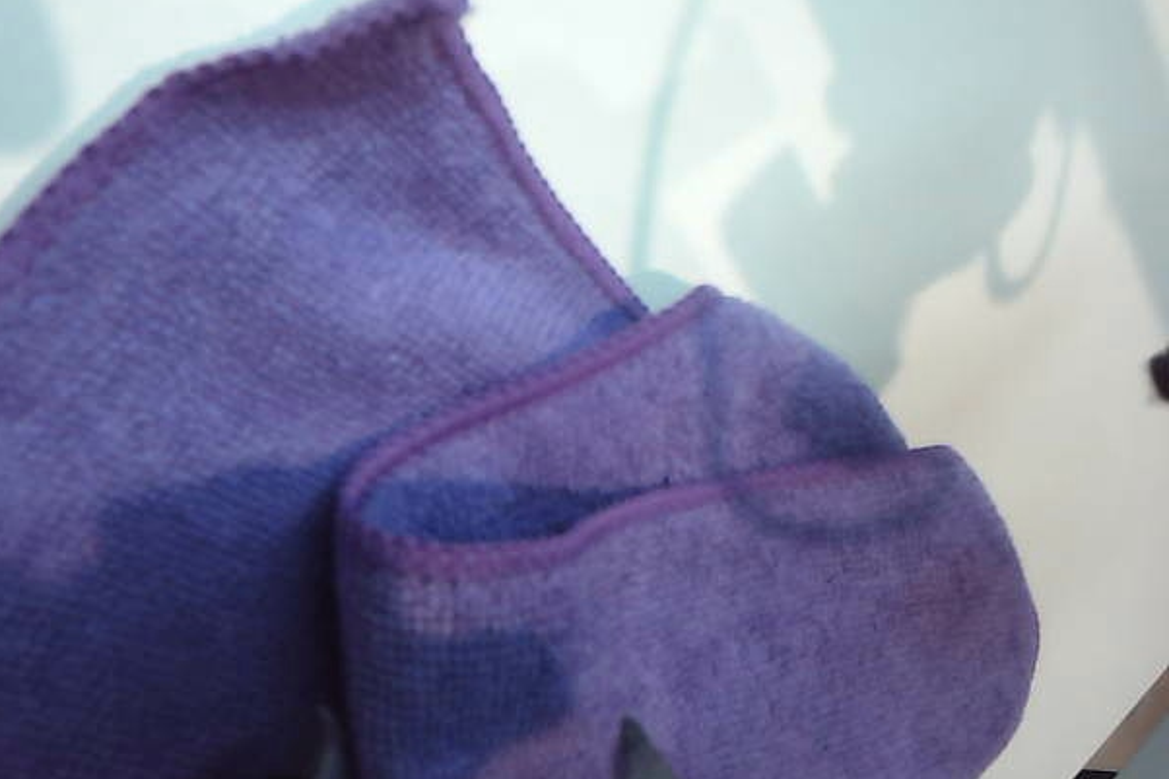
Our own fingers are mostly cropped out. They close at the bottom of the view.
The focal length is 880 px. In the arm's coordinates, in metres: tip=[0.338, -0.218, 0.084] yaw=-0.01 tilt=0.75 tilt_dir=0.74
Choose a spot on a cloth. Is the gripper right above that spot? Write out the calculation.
Cloth: pixel (220, 418)
Where the gripper would land: (401, 694)
Offset right in the picture ≈ -0.017 m
Offset up in the picture ≈ 0.034 m
Picture right, in the arm's axes = (cos(yaw), sin(yaw)) = (cos(-0.01), sin(-0.01)) = (1.000, -0.010)
Picture up, in the arm's axes = (-sin(yaw), cos(yaw)) = (0.010, 1.000)
Move = offset right × picture right + offset up × picture up = -0.017 × (1.000, -0.010) + 0.034 × (0.010, 1.000) = (-0.017, 0.034) m
Target = tip + move = (0.338, -0.218) + (-0.017, 0.034) = (0.321, -0.184) m
Distance to move = √((-0.017)² + 0.034²) = 0.038 m
Lined up (within 0.02 m)? 0.038 ≥ 0.02, so no
